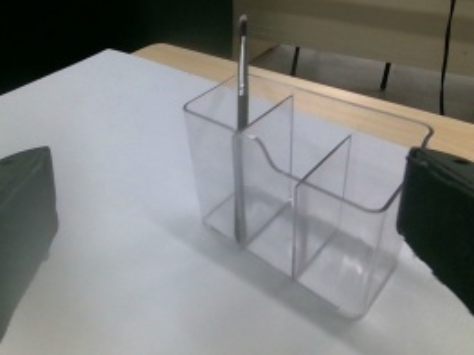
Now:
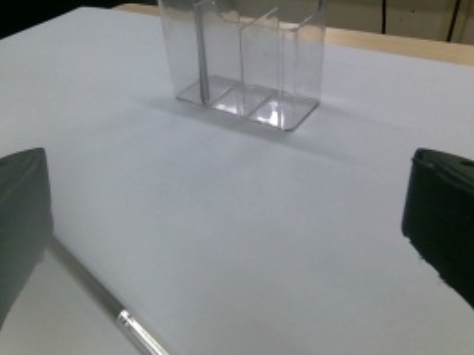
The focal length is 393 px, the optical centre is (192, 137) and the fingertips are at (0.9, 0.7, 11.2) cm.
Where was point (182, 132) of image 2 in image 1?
[208, 292]
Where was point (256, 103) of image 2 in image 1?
[310, 252]
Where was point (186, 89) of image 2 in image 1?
[216, 207]
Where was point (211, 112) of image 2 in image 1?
[248, 257]
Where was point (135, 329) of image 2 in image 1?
out of view
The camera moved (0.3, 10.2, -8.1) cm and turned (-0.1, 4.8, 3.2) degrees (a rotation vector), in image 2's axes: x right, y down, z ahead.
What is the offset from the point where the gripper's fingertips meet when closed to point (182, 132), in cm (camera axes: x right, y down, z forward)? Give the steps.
In image 1: (208, 292)
Lens distortion: small
With the camera's turn undone = (208, 292) rotated by (0.1, -4.8, -3.2) degrees = (184, 291)
Parallax in y = 291 − 132 = 159 px
Pixels from centre = 291 − 137 = 154 px
Depth = (focal length × move down − pixels from centre × move ahead) / parallax = (393 × 10.2 − 154 × (-8.1)) / 159 = (4008.6 − (-1247.4)) / 159 = 5256 / 159 = 33.1 cm
Right of the camera = (x − centre x) × depth / focal length = (182 − 192) × 33.1 / 393 = -0.8 cm
Down from the camera = (y − centre y) × depth / focal length = (132 − 137) × 33.1 / 393 = -0.4 cm
From the fingertips = (right, down, depth) − fingertips = (-0.8, -0.4, 33.1) − (0.9, 0.7, 11.2) = (-1.7, -1.1, 21.9) cm
Between the fingers? no
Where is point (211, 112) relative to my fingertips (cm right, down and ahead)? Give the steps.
In image 1: (248, 257)
Lens distortion: small
With the camera's turn undone = (248, 257) rotated by (0.1, -4.8, -3.2) degrees = (221, 253)
Parallax in y = 253 − 112 = 141 px
Pixels from centre = 253 − 137 = 116 px
Depth = (focal length × move down − pixels from centre × move ahead) / parallax = (393 × 10.2 − 116 × (-8.1)) / 141 = (4008.6 − (-939.6)) / 141 = 4948.2 / 141 = 35.1 cm
Right of the camera = (x − centre x) × depth / focal length = (211 − 192) × 35.1 / 393 = 1.7 cm
Down from the camera = (y − centre y) × depth / focal length = (112 − 137) × 35.1 / 393 = -2.2 cm
From the fingertips = (right, down, depth) − fingertips = (1.7, -2.2, 35.1) − (0.9, 0.7, 11.2) = (0.8, -2.9, 23.9) cm
Between the fingers? no
